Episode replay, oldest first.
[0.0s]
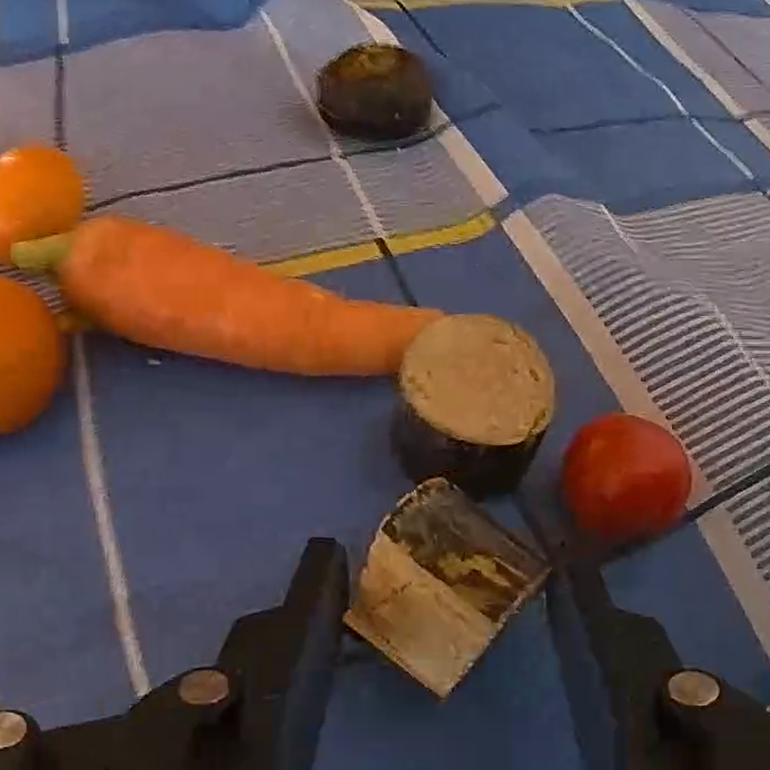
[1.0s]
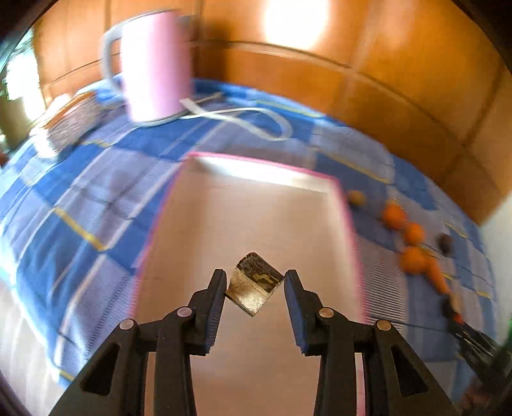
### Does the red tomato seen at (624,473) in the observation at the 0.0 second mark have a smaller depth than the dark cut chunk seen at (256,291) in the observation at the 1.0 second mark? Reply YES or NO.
NO

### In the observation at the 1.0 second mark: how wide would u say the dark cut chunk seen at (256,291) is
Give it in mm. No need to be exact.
around 27 mm

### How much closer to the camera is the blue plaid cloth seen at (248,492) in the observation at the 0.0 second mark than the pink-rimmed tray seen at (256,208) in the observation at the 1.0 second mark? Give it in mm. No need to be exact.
74 mm

